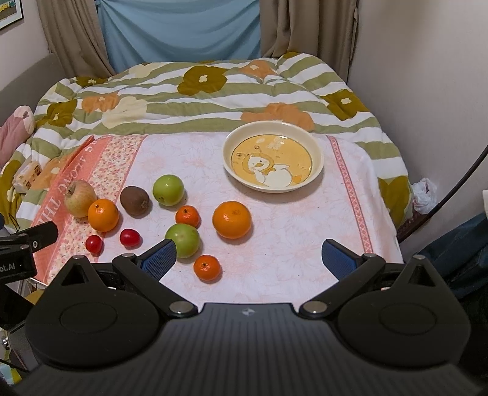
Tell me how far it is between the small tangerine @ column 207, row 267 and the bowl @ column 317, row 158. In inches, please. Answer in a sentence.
The small tangerine @ column 207, row 267 and the bowl @ column 317, row 158 are 11.5 inches apart.
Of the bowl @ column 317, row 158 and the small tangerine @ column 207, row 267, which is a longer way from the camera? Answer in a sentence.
Ranking the bowl @ column 317, row 158 and the small tangerine @ column 207, row 267 by depth, the farther comes out as the bowl.
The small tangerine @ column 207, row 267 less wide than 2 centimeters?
Nope.
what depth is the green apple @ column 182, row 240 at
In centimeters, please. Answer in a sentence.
The estimated depth of the green apple @ column 182, row 240 from the camera is 30.3 centimeters.
